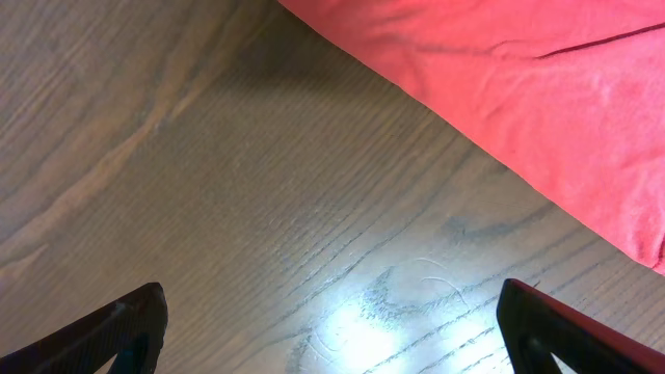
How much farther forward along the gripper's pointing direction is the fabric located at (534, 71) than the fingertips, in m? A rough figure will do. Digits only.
0.15
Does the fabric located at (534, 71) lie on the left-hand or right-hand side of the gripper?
right
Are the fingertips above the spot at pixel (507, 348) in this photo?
yes
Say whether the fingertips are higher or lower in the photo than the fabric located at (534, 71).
lower
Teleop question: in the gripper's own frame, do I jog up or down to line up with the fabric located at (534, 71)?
up
